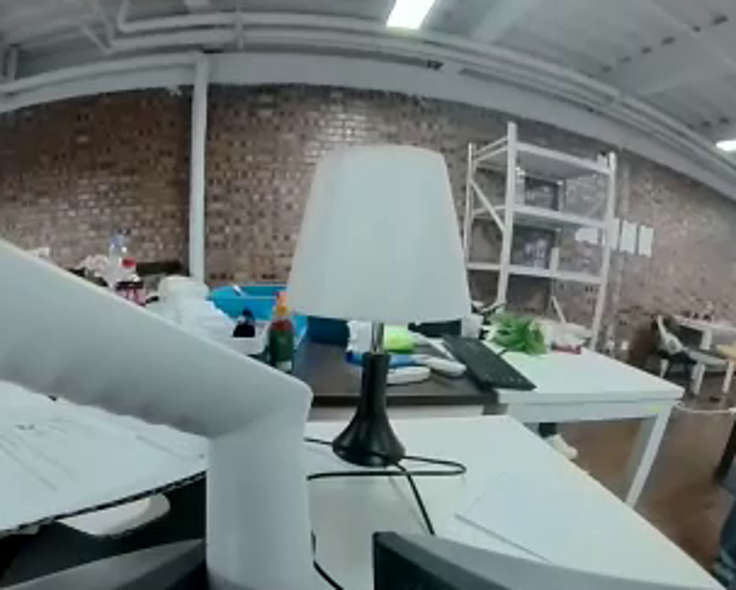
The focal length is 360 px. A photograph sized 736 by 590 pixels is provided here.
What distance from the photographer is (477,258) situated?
3230mm

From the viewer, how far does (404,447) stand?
1.543ft

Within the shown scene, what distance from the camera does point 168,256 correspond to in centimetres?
263.0

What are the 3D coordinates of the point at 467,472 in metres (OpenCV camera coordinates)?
(0.136, 0.223, 0.440)

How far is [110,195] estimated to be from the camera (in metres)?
2.466

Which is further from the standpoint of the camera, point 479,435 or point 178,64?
point 178,64

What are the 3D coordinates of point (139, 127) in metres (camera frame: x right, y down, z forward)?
(-1.724, -1.405, 2.479)

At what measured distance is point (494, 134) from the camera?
3207 millimetres

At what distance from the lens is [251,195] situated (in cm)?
275.9

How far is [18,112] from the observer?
85.09 inches

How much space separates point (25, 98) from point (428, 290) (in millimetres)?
3793

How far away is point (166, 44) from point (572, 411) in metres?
3.151

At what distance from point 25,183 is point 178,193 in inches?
55.16

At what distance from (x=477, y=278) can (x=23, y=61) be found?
14.701 ft

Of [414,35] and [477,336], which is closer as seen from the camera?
[477,336]

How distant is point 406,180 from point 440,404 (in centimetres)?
51.0

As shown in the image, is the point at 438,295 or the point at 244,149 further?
the point at 244,149

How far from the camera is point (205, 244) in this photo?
106.39 inches

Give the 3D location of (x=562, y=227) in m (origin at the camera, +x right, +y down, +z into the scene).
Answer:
(1.780, -0.649, 3.316)

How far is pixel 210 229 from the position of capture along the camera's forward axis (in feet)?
8.849

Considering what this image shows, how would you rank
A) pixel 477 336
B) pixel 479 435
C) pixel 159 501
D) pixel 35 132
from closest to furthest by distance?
pixel 159 501 → pixel 479 435 → pixel 477 336 → pixel 35 132

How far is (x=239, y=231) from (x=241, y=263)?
0.250 metres

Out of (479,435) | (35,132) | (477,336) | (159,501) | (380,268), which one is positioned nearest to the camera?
(159,501)
